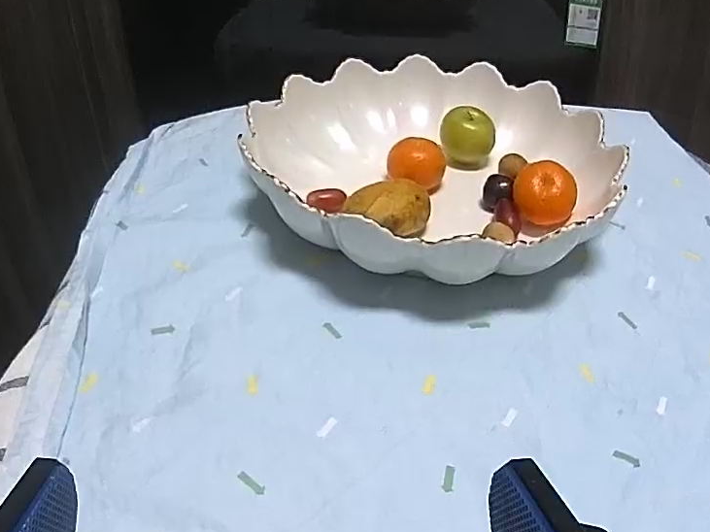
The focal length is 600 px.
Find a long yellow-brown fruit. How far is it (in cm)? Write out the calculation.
Location: (389, 208)
Edge pixels: (357, 190), (429, 218)
Apparent size = √((429 - 357)² + (218 - 190)²) = 77 px
Real size ≈ 5.1 cm
Depth = focal length · real size / apparent size = 600 · 5.1 / 77 = 39.7 cm
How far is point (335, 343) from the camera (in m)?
0.345
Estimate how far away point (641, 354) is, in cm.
31.4
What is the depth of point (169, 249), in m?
0.417
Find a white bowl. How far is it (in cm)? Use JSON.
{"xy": [436, 251], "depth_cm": 31.5}
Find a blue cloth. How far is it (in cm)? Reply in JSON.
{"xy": [387, 472], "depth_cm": 27.7}
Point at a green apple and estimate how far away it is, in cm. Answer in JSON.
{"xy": [468, 132], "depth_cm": 44.8}
